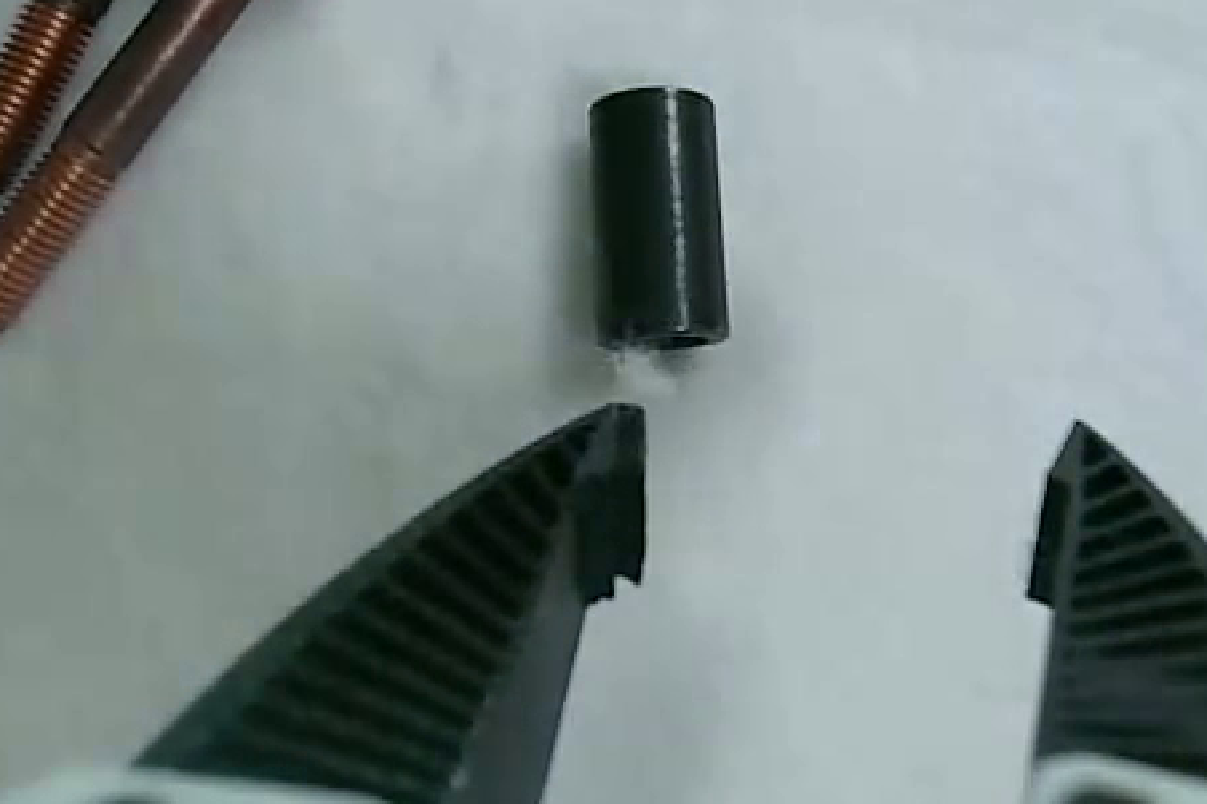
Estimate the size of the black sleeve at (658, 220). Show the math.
True size ≈ 3.5 cm
Edges: (652, 86), (664, 348)
Apparent size = √((664 - 652)² + (348 - 86)²) = 262 px
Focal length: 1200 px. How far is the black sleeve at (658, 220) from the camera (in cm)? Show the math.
Depth = focal length · true size / apparent size = 1200 · 3.5 / 262 = 16.0 cm
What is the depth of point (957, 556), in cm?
16.9
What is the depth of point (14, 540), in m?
0.162
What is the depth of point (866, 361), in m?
0.173
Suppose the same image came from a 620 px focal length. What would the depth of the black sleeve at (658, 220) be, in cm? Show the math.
Depth = focal length · true size / apparent size = 620 · 3.5 / 262 = 8.3 cm
